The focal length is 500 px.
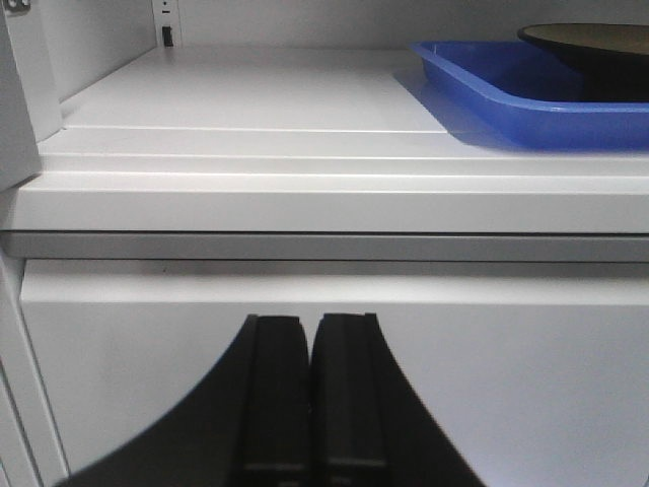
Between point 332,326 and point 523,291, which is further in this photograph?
point 523,291

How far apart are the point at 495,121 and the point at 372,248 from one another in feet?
0.359

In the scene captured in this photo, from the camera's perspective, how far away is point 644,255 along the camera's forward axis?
0.909 ft

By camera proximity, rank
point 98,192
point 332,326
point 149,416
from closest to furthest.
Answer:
1. point 332,326
2. point 98,192
3. point 149,416

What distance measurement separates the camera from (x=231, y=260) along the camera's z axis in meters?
0.276

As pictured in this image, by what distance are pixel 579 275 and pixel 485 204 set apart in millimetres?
77

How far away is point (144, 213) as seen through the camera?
0.848 ft

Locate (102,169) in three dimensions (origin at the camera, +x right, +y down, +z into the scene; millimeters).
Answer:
(-113, -27, 271)

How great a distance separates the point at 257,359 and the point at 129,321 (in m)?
0.213

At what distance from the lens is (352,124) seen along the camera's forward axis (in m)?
0.345

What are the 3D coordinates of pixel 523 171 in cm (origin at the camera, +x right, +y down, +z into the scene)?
(11.2, -2.6, 26.8)

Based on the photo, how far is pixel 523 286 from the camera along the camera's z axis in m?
0.284

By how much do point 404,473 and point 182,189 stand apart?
20.9cm

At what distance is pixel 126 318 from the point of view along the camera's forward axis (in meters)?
0.283

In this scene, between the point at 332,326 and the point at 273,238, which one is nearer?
the point at 332,326

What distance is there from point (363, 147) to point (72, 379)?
22.4 centimetres

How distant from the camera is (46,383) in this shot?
30.4cm

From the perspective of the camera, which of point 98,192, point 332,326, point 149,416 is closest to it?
point 332,326

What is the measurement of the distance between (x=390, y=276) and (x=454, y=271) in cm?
3.6

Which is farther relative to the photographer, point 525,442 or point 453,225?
point 525,442

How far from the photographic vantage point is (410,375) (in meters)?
0.302

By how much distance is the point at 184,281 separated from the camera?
0.916 feet

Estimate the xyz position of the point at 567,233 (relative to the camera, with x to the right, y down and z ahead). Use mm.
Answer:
(136, 7, 270)
